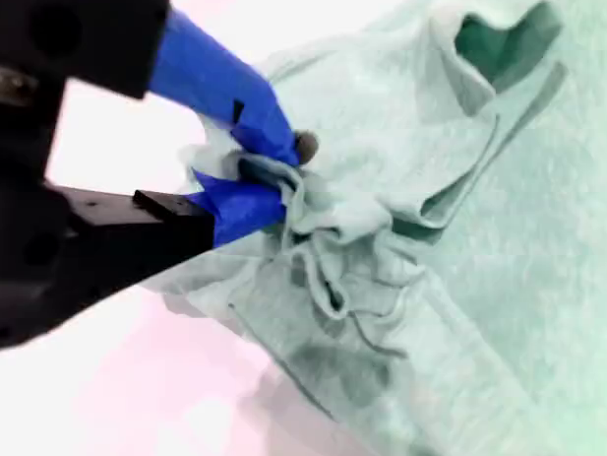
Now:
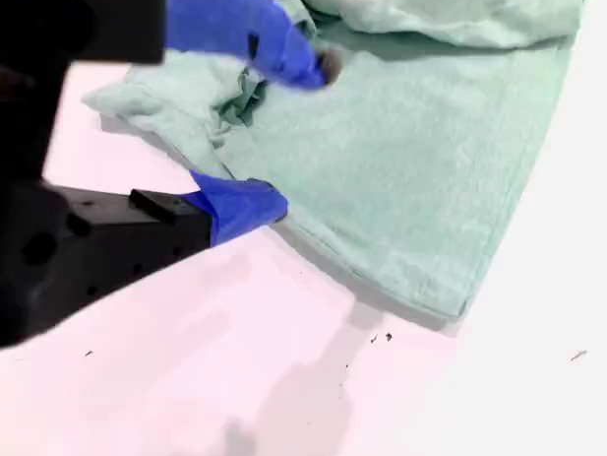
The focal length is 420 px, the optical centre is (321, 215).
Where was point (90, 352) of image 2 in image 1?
out of view
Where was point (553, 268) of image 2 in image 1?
out of view
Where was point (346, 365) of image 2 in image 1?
out of view
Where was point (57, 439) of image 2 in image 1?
out of view
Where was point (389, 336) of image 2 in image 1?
out of view
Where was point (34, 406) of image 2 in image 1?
out of view
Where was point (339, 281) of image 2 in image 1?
out of view
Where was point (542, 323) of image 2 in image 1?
out of view
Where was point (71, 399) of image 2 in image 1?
out of view
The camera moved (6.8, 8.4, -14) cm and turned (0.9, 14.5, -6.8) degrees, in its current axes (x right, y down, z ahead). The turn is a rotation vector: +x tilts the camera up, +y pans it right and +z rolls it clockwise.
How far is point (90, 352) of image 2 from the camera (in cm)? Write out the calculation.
Match in image 1: out of view, so can't triangulate
Depth by eye ≈ 24.4 cm
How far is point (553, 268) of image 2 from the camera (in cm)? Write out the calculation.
Match in image 1: out of view, so can't triangulate
Depth by eye ≈ 16.9 cm
